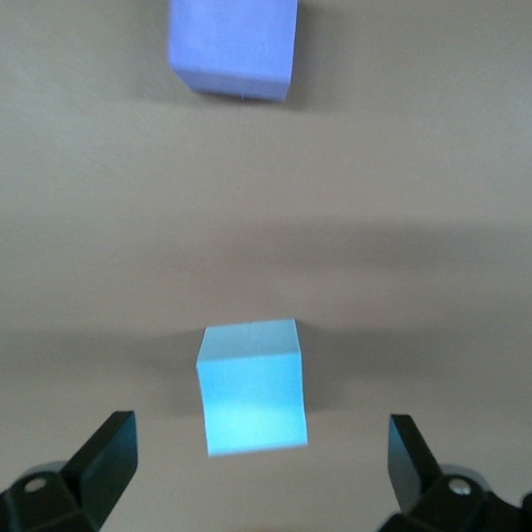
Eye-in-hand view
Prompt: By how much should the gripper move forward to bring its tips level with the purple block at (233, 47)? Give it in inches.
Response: That'd be 2.4 in.

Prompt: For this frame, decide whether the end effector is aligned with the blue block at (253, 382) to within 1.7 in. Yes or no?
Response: yes

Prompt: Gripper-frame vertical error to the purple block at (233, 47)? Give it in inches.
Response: It's 6.3 in up.

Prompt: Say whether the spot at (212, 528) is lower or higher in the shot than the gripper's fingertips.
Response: In the shot, the spot at (212, 528) appears lower than the gripper's fingertips.

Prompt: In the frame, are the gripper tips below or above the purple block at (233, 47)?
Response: The gripper tips appear below the purple block at (233, 47) in the frame.

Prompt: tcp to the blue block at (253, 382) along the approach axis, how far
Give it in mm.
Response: Around 81 mm forward.

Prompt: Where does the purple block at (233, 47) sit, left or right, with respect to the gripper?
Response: The purple block at (233, 47)? left.

